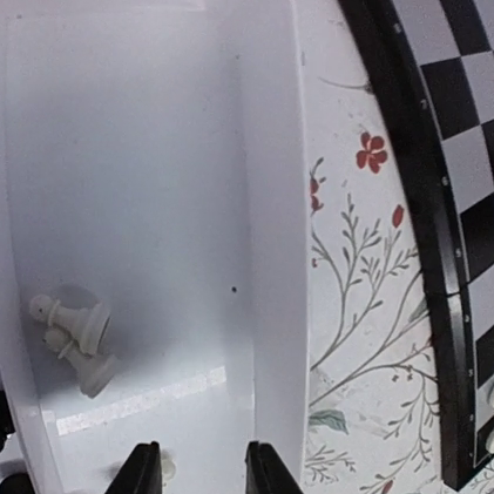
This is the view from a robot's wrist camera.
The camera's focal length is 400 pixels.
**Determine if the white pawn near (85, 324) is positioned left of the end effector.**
Yes.

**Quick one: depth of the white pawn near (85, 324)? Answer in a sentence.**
I'd estimate 4.6in.

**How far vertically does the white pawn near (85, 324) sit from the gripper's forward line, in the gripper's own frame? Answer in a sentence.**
The white pawn near (85, 324) is 0.7in up.

